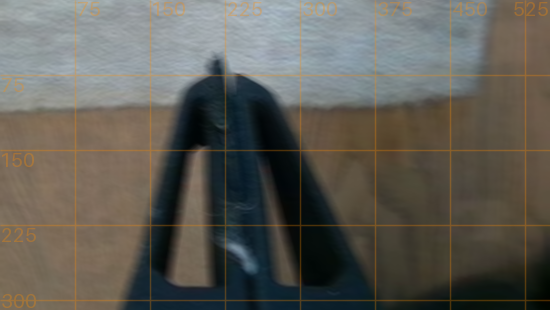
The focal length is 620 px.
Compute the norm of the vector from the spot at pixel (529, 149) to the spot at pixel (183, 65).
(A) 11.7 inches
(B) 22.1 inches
A
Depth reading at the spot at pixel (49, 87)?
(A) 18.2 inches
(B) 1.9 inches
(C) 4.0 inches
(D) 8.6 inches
A
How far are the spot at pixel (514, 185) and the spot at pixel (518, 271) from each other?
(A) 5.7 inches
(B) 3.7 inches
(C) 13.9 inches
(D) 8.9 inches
B
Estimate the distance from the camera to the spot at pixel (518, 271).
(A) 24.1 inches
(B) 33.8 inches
A
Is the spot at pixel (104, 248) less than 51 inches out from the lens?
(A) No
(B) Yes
B
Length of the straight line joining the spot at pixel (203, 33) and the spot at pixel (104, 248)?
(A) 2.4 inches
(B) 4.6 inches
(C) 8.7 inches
C
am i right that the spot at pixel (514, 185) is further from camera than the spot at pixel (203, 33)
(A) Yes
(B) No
A
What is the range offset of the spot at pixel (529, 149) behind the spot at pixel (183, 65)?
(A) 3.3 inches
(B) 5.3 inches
A
